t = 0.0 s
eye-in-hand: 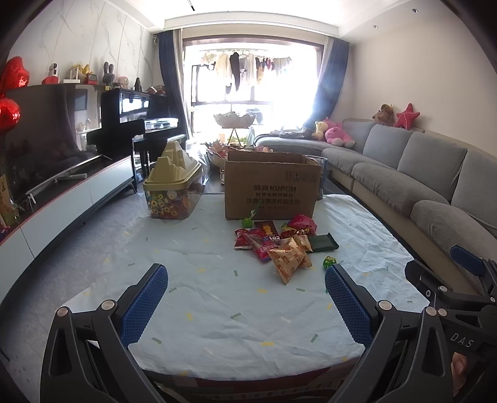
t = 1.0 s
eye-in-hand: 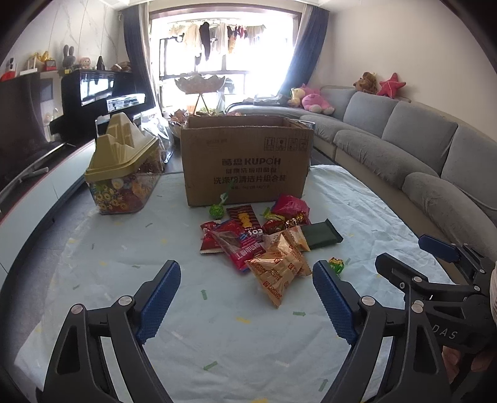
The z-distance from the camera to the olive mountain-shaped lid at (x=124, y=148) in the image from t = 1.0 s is 292 millimeters.
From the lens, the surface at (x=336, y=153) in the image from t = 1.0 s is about 1322 millimeters away.
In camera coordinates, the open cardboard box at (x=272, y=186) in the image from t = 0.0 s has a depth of 447 millimeters.
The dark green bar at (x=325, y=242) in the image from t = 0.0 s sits 385 millimeters from the camera.
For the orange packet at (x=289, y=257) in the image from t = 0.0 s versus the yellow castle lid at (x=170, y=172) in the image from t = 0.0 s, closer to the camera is the orange packet.
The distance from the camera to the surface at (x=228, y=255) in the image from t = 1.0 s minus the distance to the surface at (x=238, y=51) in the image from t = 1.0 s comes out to -2308 millimeters.
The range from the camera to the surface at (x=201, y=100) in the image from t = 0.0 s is 3808 millimeters.
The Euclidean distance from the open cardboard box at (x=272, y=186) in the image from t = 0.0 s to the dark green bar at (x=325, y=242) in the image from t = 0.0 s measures 178 millimeters.
